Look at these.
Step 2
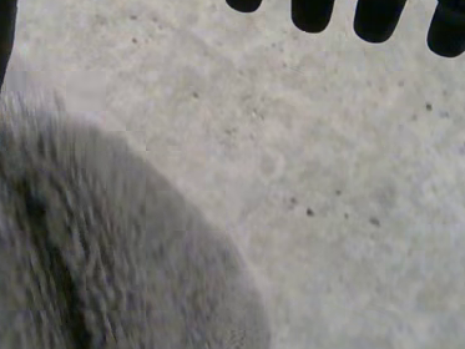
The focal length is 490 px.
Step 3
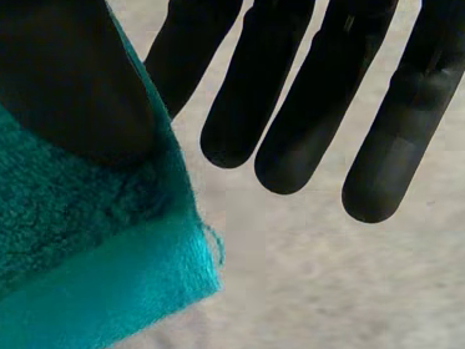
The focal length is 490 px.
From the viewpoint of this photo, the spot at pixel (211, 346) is 31.7 inches away.
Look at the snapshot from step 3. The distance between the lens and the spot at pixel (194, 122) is 29.4 inches.
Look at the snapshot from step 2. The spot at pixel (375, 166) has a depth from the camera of 22.4 inches.
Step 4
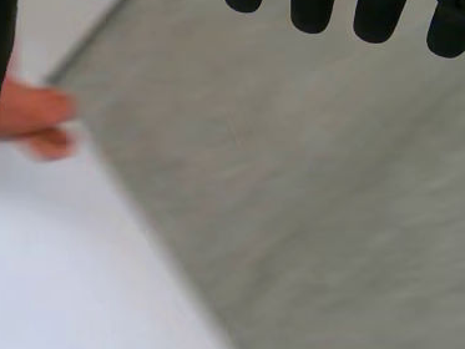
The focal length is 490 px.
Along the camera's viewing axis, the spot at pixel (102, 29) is 37.2 inches out.
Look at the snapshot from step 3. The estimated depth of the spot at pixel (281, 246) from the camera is 29.6 inches.
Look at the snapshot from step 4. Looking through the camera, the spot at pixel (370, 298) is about 24.0 inches away.
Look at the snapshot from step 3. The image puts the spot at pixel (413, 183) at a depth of 27.3 inches.
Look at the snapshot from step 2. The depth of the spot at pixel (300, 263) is 22.5 inches.
